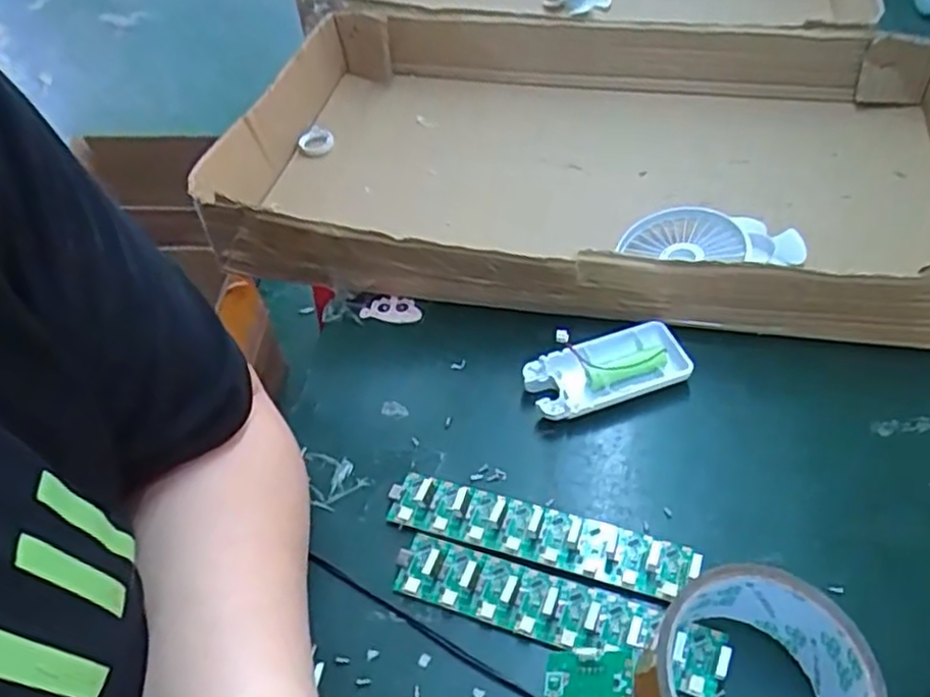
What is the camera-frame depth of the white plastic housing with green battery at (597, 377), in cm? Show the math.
Edge pixels: (527, 391), (678, 341)
Physical span across the line of sight ≈ 9.5 cm
Span in pixels = √((678 - 527)² + (391 - 341)²) = 159 px
Focal length ≈ 710 px
Depth = focal length · physical span / span in pixels = 710 · 9.5 / 159 = 42.4 cm
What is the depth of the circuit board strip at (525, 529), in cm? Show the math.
Edge pixels: (389, 491), (694, 579)
Physical span across the line of sight ≈ 16.1 cm
Span in pixels = √((694 - 389)² + (579 - 491)²) = 317 px
Depth = focal length · physical span / span in pixels = 710 · 16.1 / 317 = 36.1 cm
